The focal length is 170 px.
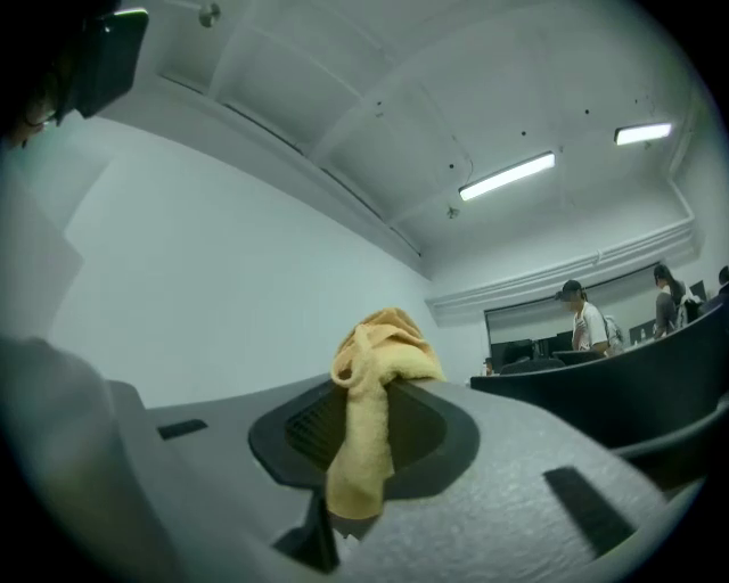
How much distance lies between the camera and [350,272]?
174.5 cm

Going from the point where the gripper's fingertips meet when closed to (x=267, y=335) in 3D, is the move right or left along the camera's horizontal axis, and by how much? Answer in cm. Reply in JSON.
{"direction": "left", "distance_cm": 62.7}

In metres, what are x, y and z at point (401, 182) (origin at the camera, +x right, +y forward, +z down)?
(0.545, 2.344, -1.568)

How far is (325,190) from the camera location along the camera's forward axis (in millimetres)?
2142

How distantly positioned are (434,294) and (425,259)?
83.5 centimetres

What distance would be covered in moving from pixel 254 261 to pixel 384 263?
161.8 centimetres

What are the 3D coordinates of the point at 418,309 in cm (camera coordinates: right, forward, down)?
(85.5, 268.1, 37.3)

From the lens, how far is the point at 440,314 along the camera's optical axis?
10.729ft

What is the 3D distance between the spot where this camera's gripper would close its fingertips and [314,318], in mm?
1267

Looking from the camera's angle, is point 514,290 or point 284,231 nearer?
point 284,231

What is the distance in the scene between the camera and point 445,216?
2.810m

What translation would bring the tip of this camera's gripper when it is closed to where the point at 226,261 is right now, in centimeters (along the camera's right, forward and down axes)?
(-88.4, 80.8, -21.1)

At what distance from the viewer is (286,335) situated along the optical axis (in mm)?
1091

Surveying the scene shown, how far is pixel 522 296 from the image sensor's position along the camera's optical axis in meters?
2.340

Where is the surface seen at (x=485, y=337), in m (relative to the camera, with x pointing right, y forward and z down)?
(2.123, 2.602, 0.913)

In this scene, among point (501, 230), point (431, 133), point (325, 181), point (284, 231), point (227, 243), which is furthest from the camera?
point (501, 230)

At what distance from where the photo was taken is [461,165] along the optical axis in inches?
75.11

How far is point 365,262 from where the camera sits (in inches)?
78.19

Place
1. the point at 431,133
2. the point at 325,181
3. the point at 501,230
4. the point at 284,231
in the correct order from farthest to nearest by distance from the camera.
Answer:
the point at 501,230
the point at 325,181
the point at 431,133
the point at 284,231

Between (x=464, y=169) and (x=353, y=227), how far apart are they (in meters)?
1.812

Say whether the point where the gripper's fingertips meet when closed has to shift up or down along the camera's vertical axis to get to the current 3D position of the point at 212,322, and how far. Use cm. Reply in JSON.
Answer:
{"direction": "down", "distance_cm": 15.7}

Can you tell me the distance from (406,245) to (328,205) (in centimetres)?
180.8

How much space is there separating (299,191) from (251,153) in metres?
0.735

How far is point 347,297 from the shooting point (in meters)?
1.620

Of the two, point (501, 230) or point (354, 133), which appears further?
point (501, 230)

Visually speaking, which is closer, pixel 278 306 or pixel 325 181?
pixel 278 306

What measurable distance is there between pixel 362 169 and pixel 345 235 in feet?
3.846
